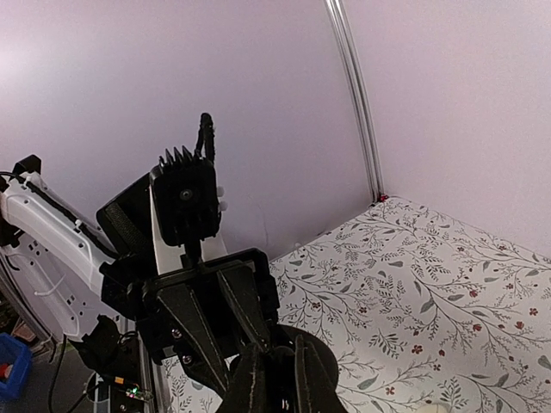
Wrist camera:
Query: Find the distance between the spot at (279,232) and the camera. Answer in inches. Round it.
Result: Roughly 30 in.
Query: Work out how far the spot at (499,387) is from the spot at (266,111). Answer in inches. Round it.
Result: Straight line: 27 in.
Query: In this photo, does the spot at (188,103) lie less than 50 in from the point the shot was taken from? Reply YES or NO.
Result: YES.
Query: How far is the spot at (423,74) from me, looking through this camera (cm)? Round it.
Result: The camera is 53 cm from the spot at (423,74).
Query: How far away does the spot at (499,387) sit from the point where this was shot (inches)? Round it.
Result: The spot at (499,387) sits about 10 in away.
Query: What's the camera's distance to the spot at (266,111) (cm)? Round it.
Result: Approximately 66 cm.
